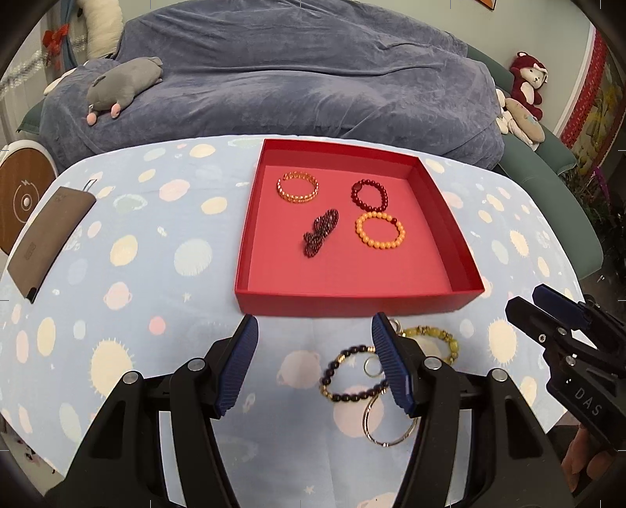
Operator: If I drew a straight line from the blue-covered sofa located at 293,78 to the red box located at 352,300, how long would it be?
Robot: 95.8 cm
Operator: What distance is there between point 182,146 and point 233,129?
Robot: 42.2 cm
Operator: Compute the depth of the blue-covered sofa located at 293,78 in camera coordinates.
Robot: 78.2 cm
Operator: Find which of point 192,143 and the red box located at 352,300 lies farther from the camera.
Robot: Point 192,143
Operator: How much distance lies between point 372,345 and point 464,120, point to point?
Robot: 116.0 cm
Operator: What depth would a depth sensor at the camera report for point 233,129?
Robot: 72.2 cm
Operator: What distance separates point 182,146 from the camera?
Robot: 37.1 cm
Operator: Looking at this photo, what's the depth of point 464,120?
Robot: 84.5 cm
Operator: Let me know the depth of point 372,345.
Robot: 21.4 cm
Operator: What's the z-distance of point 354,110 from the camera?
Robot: 75.3 cm
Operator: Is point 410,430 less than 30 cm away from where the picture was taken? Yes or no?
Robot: Yes
